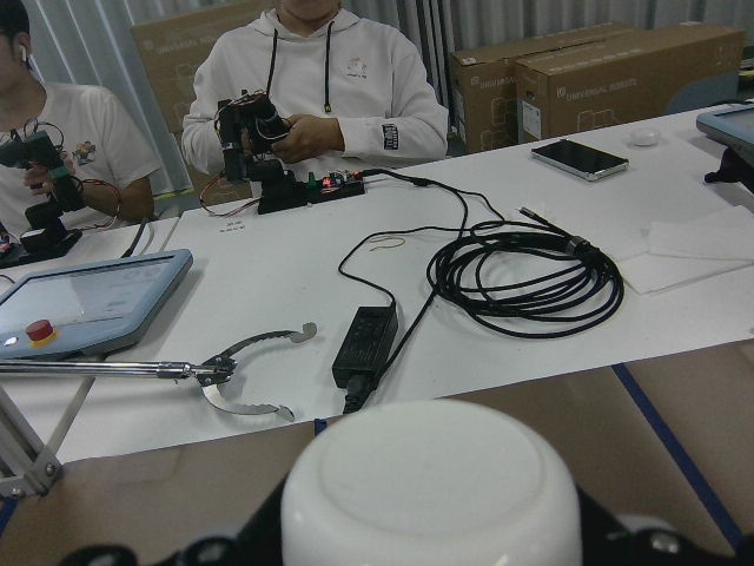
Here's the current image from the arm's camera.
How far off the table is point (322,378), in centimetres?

0.0

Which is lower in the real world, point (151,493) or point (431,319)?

point (431,319)

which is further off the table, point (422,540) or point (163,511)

point (422,540)

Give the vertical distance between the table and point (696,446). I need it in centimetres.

7.6

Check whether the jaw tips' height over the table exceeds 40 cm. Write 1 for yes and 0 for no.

0

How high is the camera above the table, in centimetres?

39.4

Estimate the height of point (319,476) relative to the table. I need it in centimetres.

30.2

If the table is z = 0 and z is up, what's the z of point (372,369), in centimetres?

2.7

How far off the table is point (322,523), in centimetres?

30.4

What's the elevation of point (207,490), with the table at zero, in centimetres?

7.5

